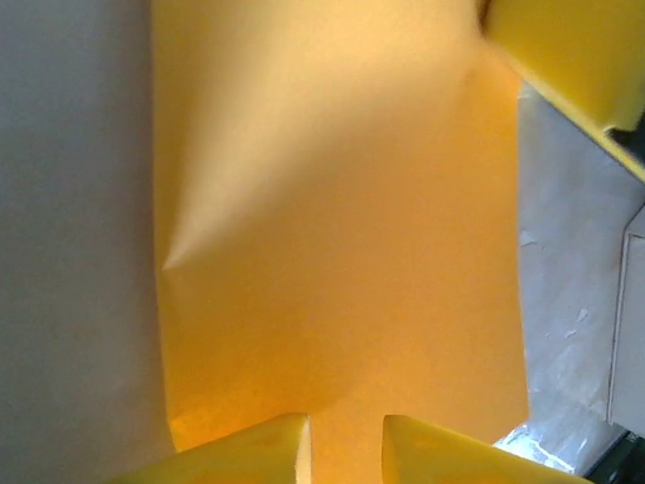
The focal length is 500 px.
**Question:** Work out how far pixel (71, 461) is from the camera's viewpoint.
**Answer:** Around 7.9 centimetres.

**Question:** Work out how far pixel (542, 461) is from the camera's viewpoint.
**Answer:** Around 24.7 centimetres.

**Question:** Work out how far pixel (115, 100) is from the camera's viewpoint.
**Answer:** Around 6.7 centimetres.

**Question:** Work out how far pixel (512, 192) is from the camera's viewpoint.
**Answer:** Around 13.5 centimetres.

**Question:** Work out how far pixel (401, 261) is from the camera's viewpoint.
**Answer:** Around 11.1 centimetres.

**Question:** Work out how far pixel (88, 143) is from the camera's viewpoint.
**Answer:** Around 6.6 centimetres.

**Question:** How far does pixel (542, 461) sit from pixel (401, 261)?
**Answer:** It comes to 19.9 centimetres.

